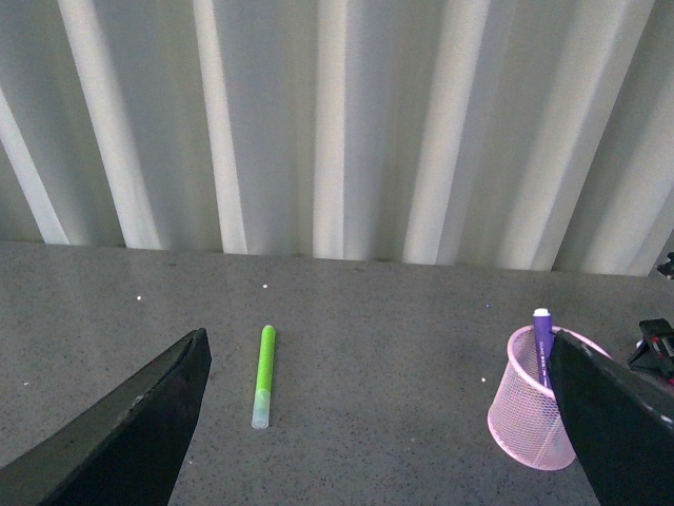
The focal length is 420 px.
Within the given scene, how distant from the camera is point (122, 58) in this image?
1.700ft

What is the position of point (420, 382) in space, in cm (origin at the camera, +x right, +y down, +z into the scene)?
(9.1, 13.4, 45.8)

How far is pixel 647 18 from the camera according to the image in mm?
483

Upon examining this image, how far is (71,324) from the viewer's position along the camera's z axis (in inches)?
20.23

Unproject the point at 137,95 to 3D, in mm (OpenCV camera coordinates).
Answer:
(-263, -216, 550)

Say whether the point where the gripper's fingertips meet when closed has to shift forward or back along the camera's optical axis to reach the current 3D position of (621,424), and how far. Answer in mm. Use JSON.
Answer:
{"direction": "back", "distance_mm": 25}

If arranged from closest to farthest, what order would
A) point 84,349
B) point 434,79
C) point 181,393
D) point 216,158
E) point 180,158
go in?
point 181,393 → point 84,349 → point 434,79 → point 216,158 → point 180,158

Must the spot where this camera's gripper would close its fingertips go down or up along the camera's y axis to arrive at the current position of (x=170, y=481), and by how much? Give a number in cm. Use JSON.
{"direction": "down", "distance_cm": 2.3}

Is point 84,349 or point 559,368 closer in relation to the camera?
point 559,368

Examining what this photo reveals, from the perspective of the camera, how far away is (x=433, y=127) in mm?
557

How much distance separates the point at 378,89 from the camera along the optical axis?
0.538 meters

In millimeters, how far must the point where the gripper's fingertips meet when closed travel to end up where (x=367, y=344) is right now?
413

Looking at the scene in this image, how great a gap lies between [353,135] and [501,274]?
1.042 ft

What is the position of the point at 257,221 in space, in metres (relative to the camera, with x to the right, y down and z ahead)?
(-0.122, -0.057, 0.644)

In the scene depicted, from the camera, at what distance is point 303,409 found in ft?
1.376

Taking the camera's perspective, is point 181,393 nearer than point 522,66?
Yes

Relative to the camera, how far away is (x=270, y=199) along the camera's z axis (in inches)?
25.24

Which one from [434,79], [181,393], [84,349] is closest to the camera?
[181,393]

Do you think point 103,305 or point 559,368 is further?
point 103,305

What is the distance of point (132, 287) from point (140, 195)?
137 mm

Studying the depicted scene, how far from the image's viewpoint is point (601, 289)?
634 millimetres

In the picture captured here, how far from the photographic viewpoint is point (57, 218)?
2.079 ft

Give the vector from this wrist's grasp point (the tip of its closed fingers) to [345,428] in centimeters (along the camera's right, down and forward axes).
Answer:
(0.0, 14.1, 30.1)

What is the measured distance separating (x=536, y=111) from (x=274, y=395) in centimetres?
49.9

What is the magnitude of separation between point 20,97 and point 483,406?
67.7 cm

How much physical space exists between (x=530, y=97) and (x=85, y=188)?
2.197 ft

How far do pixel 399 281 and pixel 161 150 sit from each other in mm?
397
